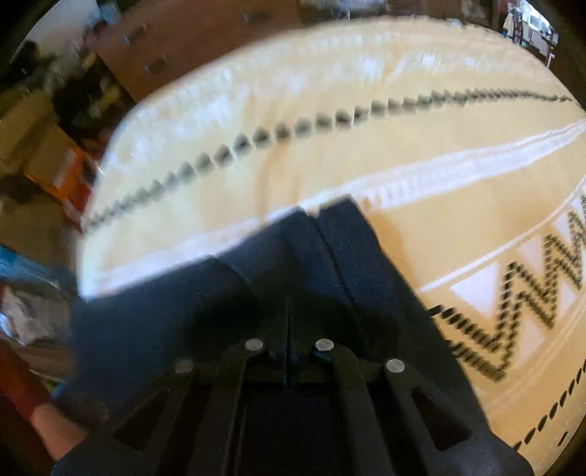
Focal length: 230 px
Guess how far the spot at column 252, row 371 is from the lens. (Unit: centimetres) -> 7.4 centimetres from the camera.
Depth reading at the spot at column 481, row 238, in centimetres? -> Roughly 12.0 centimetres from the viewpoint.
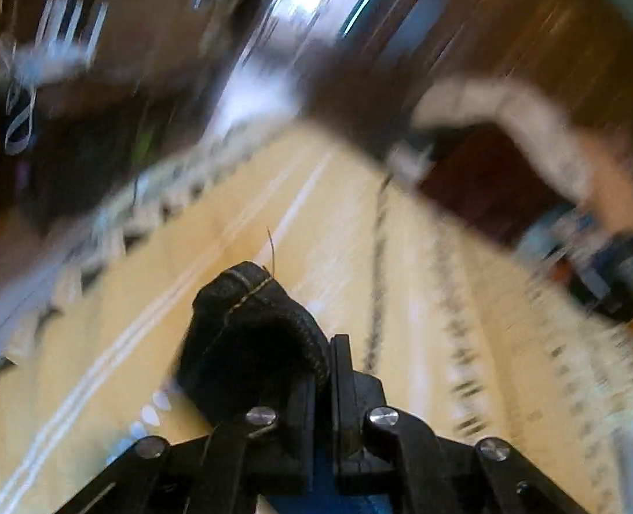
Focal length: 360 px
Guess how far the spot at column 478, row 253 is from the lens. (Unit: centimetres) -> 106.3 centimetres from the camera.
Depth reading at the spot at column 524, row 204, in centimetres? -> Roughly 137.4 centimetres from the viewpoint.
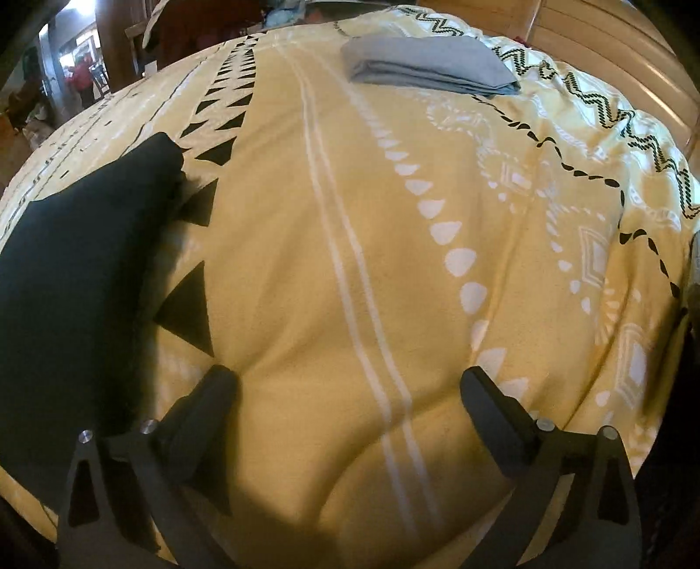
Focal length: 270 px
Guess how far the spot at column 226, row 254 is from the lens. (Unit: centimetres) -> 11.8 centimetres from the camera.
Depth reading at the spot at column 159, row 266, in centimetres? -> Roughly 11.8 centimetres from the viewpoint.
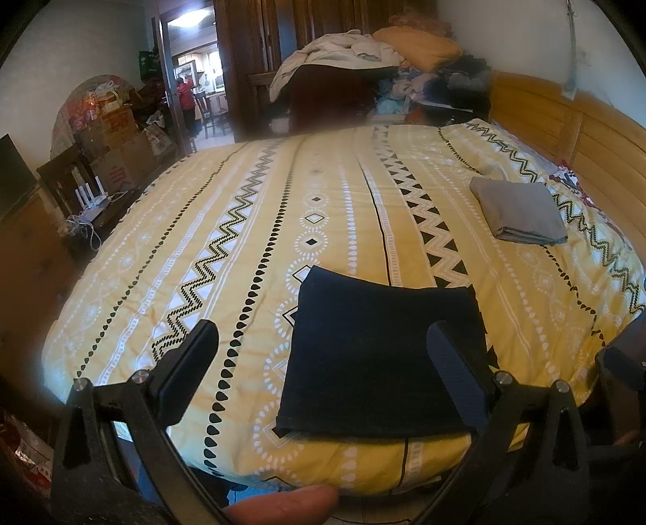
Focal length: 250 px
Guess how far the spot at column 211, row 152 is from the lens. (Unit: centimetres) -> 110.5 centimetres from the camera.
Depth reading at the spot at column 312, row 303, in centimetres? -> Roughly 37.4 centimetres from the viewpoint.
